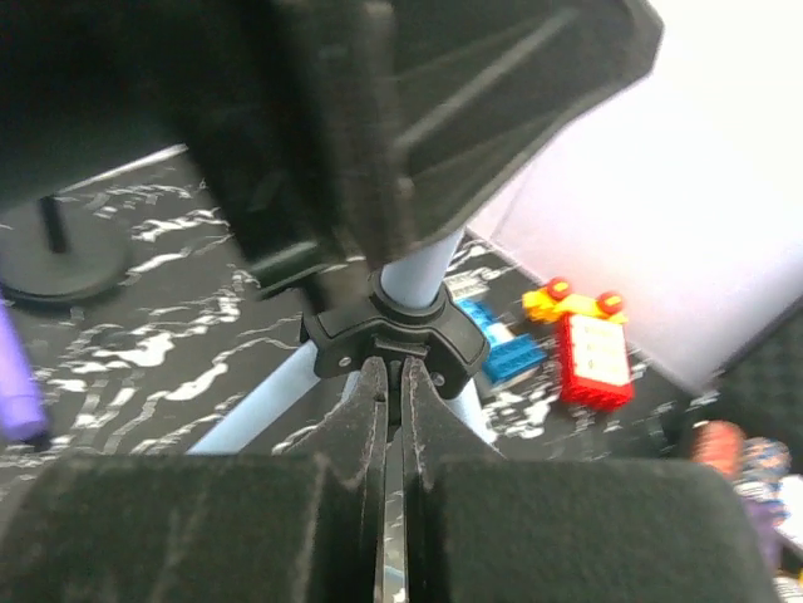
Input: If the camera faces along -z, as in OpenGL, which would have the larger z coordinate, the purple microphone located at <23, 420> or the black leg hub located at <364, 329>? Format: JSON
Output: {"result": "the black leg hub"}
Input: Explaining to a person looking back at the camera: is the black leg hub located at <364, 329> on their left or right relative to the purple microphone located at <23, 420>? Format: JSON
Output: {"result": "left"}
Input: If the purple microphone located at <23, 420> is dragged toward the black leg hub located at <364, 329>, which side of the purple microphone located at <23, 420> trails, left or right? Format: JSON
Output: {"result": "left"}
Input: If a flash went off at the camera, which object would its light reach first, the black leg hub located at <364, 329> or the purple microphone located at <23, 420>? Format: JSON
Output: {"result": "the black leg hub"}
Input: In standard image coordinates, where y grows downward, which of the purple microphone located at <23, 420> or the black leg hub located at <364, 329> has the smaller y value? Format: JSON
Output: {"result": "the black leg hub"}
